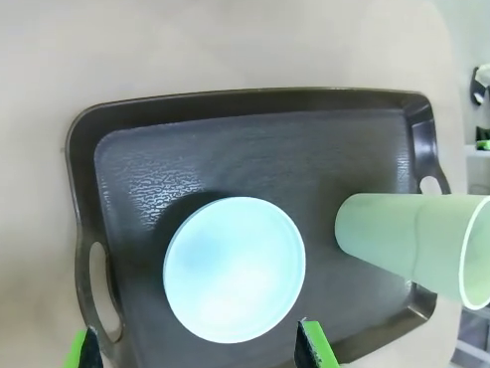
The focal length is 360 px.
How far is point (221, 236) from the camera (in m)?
0.257
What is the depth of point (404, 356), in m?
0.452
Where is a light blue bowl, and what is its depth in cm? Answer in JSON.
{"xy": [234, 269], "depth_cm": 26.5}
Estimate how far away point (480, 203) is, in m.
0.210
